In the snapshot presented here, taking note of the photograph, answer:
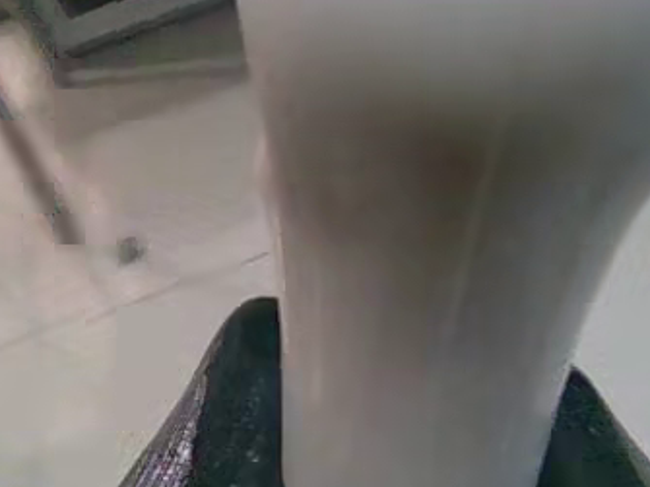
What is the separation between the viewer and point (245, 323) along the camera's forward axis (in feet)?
0.241

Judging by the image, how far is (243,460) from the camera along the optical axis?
6.0cm

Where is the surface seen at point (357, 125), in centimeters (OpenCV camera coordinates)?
(0.2, -0.9, 5.8)

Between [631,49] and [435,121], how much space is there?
0.54 inches

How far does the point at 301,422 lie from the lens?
0.199ft

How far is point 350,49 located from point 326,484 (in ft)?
0.105

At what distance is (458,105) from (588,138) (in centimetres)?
1.0

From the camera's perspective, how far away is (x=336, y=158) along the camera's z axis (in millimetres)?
60

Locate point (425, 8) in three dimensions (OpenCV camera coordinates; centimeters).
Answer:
(0.7, -1.5, 5.3)

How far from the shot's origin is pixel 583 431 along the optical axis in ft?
0.213

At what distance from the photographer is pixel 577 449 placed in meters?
0.063

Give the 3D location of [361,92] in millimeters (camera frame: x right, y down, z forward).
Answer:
(3, -11, 56)

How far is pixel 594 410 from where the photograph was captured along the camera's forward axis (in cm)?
6.9

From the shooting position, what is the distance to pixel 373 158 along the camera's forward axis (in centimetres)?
5.9

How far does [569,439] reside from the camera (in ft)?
0.212
